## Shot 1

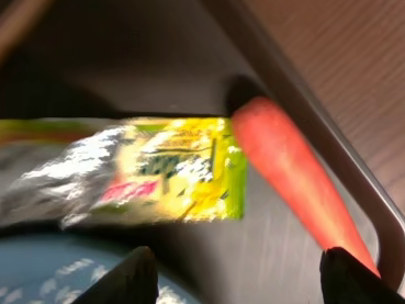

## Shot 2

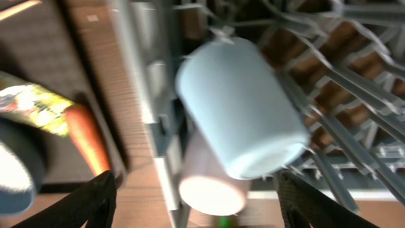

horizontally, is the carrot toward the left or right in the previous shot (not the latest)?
Right.
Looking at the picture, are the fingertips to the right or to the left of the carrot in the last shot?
Right.
